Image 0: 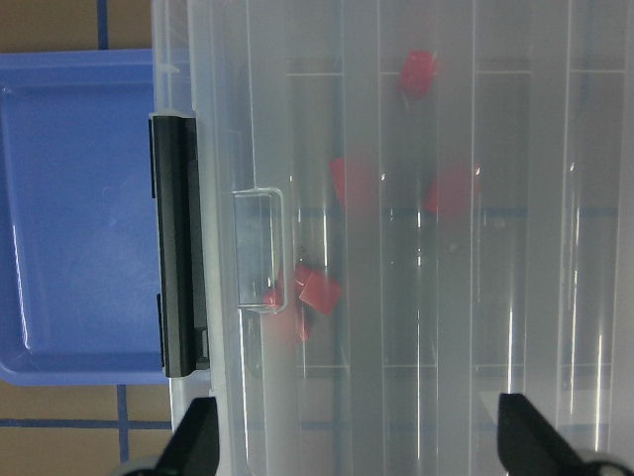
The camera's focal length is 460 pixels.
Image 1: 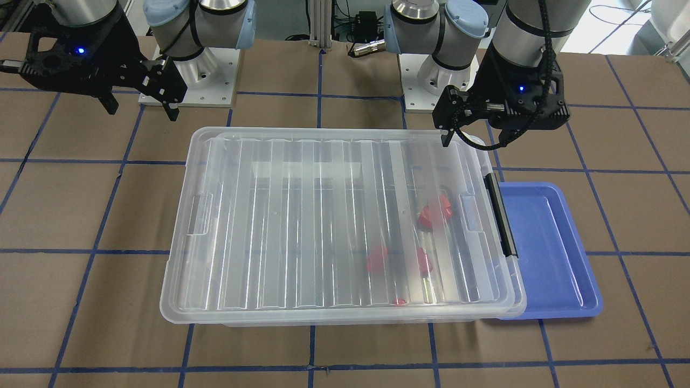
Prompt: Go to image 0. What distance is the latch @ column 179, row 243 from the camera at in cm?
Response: I'd say 30.4cm.

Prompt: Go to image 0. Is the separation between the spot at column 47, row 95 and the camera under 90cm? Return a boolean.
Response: true

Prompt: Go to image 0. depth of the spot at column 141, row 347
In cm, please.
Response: It's roughly 49.3cm from the lens.

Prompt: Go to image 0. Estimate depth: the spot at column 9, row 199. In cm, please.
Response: Maybe 47.4cm.

